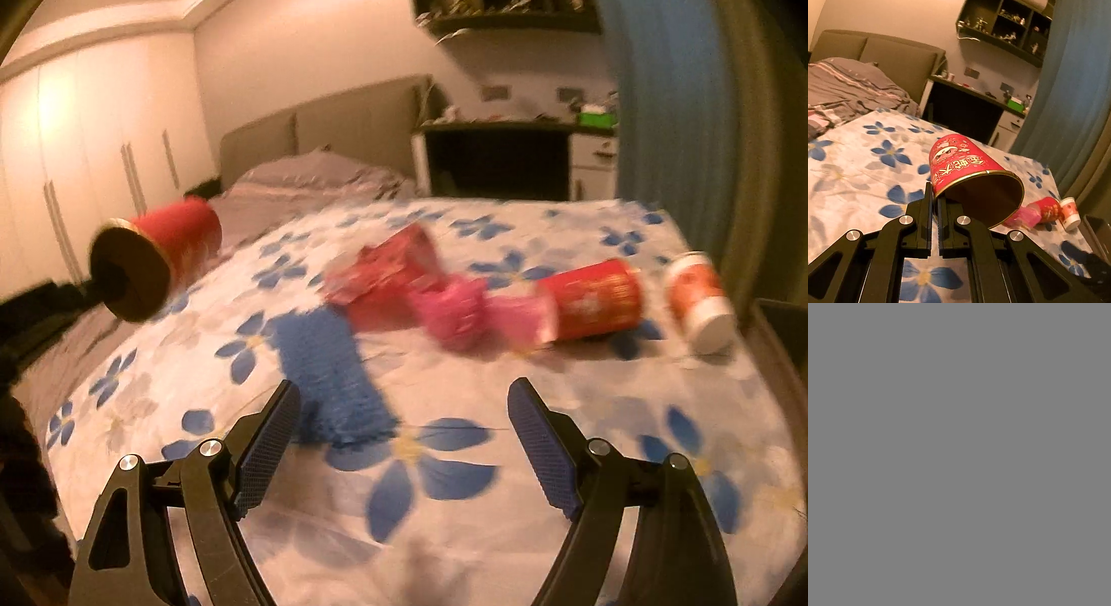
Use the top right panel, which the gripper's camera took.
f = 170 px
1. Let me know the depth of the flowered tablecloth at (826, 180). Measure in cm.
~21.8 cm
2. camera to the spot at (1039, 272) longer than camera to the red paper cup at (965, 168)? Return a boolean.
false
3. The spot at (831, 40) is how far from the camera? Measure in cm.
~134.6 cm
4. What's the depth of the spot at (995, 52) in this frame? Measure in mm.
~1722 mm
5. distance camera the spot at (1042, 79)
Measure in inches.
~50.3 in
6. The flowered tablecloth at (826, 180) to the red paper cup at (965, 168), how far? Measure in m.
~0.252 m
